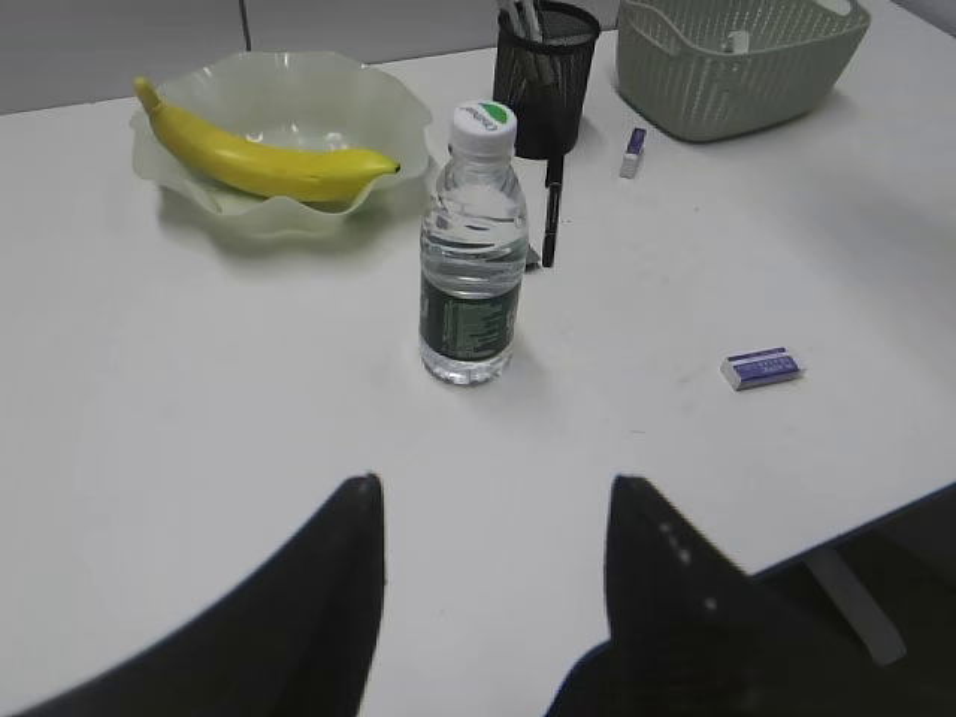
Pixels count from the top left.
Operator: What's the bottle's width? Measure in centimetres. Round it. Just the number.
Robot: 6
